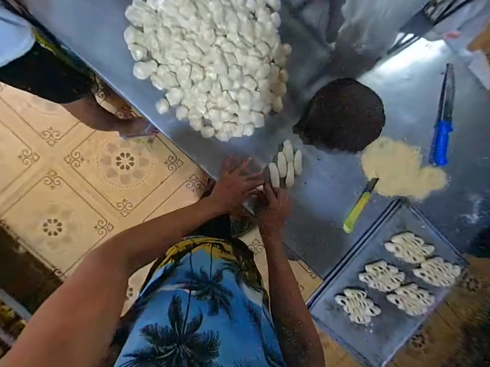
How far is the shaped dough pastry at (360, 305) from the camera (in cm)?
64.6
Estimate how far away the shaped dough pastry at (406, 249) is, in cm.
64.1
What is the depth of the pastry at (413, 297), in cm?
65.8
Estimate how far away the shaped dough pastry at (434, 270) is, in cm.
66.3
